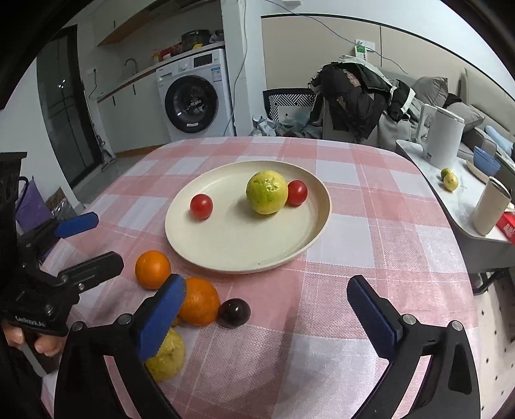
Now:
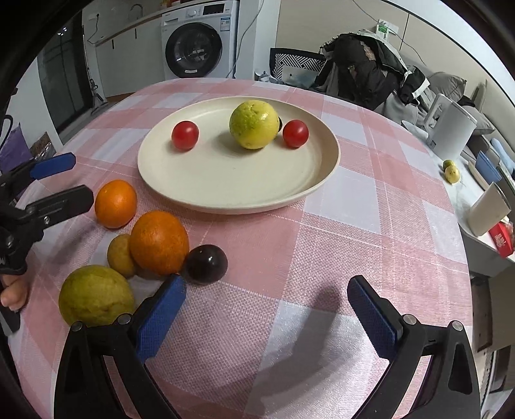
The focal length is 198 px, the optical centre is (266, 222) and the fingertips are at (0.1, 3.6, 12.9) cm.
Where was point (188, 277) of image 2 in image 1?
[221, 324]
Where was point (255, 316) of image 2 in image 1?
[275, 346]
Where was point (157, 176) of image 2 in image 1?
[185, 245]
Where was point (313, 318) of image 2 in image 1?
[320, 343]
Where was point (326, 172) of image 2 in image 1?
[322, 223]
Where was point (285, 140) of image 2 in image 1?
[289, 200]
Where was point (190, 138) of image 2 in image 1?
[207, 209]
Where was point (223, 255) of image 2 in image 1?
[246, 305]
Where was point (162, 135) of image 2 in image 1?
[182, 206]
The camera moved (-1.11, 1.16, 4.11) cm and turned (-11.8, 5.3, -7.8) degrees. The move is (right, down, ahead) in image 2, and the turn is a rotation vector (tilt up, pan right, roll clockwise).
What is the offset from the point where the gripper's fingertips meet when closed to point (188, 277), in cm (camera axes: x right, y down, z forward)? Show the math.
Same point in image 1: (221, 324)
Lens distortion: too large to triangulate
Depth ≈ 11.9 cm
Right of the camera ≈ -5.1 cm
Down from the camera ≈ 3.6 cm
From the fingertips = (right, down, depth) - fingertips = (-5.1, 3.6, 11.9) - (0.1, 3.6, 12.9) = (-5.2, 0.0, -1.0) cm
Between the fingers? no
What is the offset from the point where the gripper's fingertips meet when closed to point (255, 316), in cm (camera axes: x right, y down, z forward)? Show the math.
Same point in image 1: (275, 346)
Lens distortion: too large to triangulate
Depth ≈ 11.0 cm
Right of the camera ≈ -0.7 cm
Down from the camera ≈ 5.7 cm
From the fingertips = (right, down, depth) - fingertips = (-0.7, 5.7, 11.0) - (0.1, 3.6, 12.9) = (-0.8, 2.1, -1.9) cm
Between the fingers? maybe
